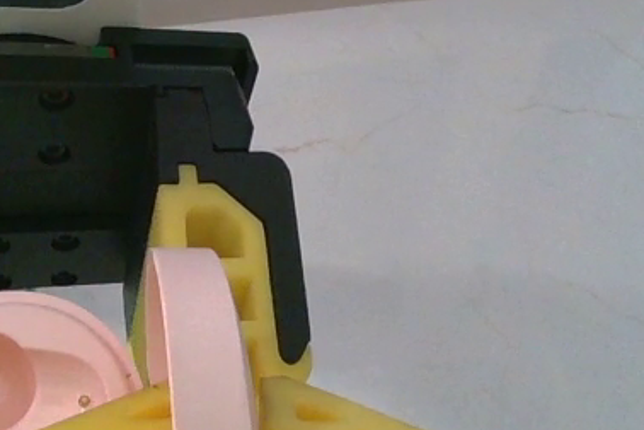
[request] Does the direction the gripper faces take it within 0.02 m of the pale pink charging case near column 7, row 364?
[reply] no
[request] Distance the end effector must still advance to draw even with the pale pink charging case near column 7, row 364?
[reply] about 0.3 in
